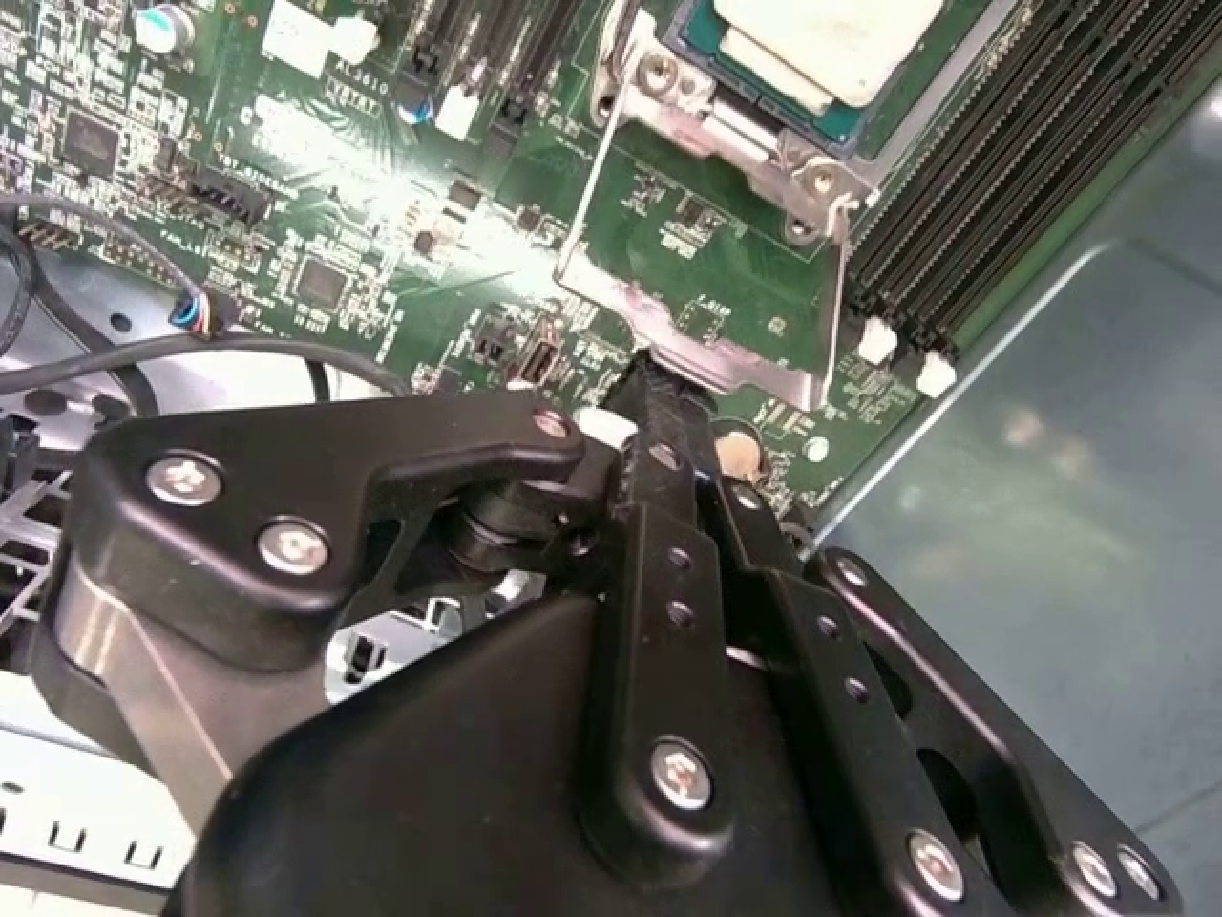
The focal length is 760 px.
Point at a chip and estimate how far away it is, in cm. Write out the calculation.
Position in the image: (90, 142)
Opposite edges: (63, 137), (117, 151)
Size in pixels = sqrt((117 - 63)^2 + (151 - 137)^2) = 56 px
True size: about 1.2 cm
Depth = focal length * true size / size in pixels = 760 * 1.2 / 56 = 16.3 cm
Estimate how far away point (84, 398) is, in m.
0.233
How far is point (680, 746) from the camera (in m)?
0.065
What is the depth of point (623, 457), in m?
0.123
